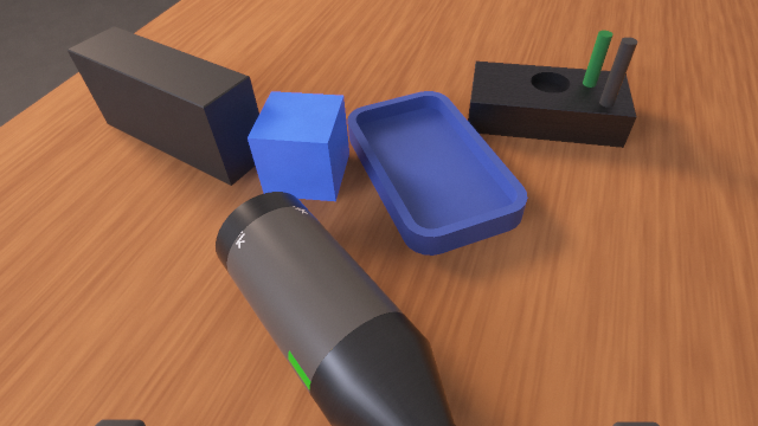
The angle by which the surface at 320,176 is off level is 90 deg.
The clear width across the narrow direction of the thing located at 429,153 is 3 inches.
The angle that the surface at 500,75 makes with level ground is 0 deg.
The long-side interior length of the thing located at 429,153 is 5 inches.
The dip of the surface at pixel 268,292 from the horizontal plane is 47 deg.
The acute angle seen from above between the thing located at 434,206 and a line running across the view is 69 deg.
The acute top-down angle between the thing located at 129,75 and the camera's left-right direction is 33 deg.
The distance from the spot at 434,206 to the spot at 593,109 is 6 inches.
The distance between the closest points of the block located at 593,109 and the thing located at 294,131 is 4 inches.
